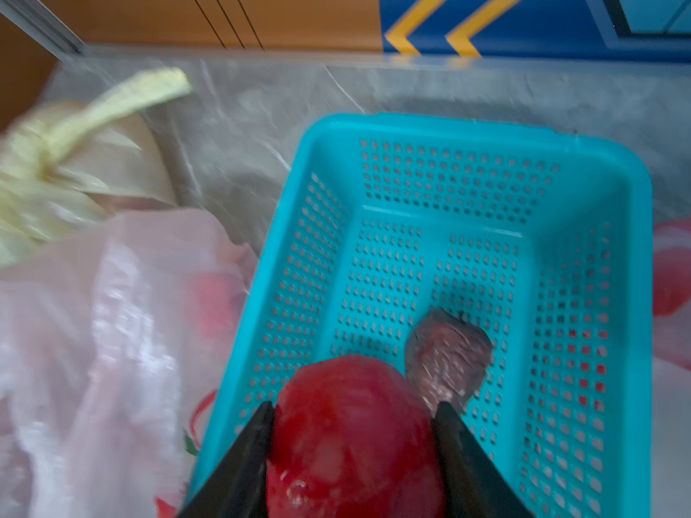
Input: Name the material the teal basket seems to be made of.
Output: Perforated plastic
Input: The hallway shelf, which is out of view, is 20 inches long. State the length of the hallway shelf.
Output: The hallway shelf is 20 inches long.
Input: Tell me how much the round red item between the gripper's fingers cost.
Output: I can't tell from the photo what the round red item cost.
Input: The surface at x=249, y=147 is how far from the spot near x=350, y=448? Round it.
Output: about 42 centimetres
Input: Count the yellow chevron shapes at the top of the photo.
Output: There are two yellow chevron shapes.
